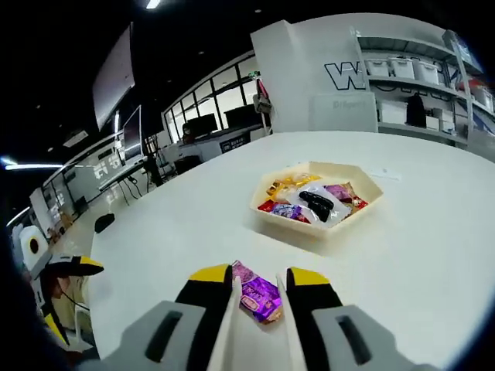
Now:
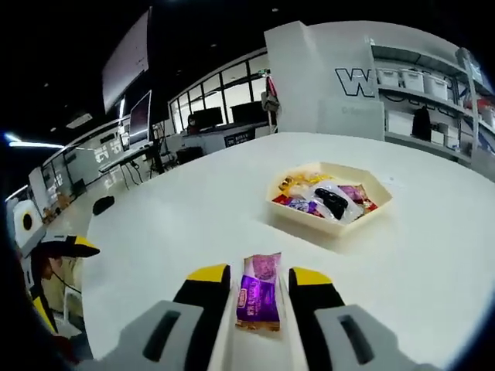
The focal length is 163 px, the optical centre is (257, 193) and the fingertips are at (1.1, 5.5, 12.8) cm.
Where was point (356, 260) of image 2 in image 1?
[344, 261]
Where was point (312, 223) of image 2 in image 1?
[297, 228]
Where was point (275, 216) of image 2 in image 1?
[263, 223]
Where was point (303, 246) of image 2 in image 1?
[291, 251]
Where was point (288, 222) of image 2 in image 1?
[275, 228]
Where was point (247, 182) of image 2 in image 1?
[237, 189]
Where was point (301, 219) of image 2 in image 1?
[286, 225]
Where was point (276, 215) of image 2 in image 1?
[264, 221]
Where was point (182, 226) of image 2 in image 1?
[178, 237]
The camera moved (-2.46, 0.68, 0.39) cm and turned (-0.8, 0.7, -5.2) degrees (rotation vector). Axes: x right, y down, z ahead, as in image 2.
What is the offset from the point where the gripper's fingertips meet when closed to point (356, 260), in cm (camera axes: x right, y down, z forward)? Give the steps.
Match in image 1: (344, 261)
Lens distortion: too large to triangulate
Depth by eye ~ 14.6 cm
Right of the camera ~ 11.0 cm
Down from the camera ~ 7.5 cm
From the fingertips = (right, down, depth) - fingertips = (11.0, 7.5, 14.6) - (1.1, 5.5, 12.8) = (9.9, 2.0, 1.8) cm
Is that point where the fingertips would close? no
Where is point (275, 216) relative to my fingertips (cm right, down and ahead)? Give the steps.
Match in image 1: (263, 223)
Lens distortion: small
With the camera's turn undone = (263, 223) rotated by (0.8, -0.7, 5.2) degrees = (258, 221)
Parallax in x = 258 - 275 = -17 px
Pixels from centre = 258 - 257 = 1 px
Depth = (focal length * move right - pixels from centre * move ahead) / parallax = (163 * (-2.46) - 1 * 0.39) / (-17) = (-400.98 - 0.39) / (-17) = -401.37 / (-17) = 23.6 cm
Right of the camera ~ 2.7 cm
Down from the camera ~ 3.5 cm
From the fingertips = (right, down, depth) - fingertips = (2.7, 3.5, 23.6) - (1.1, 5.5, 12.8) = (1.6, -2.0, 10.8) cm
Is that point where the fingertips would close? no
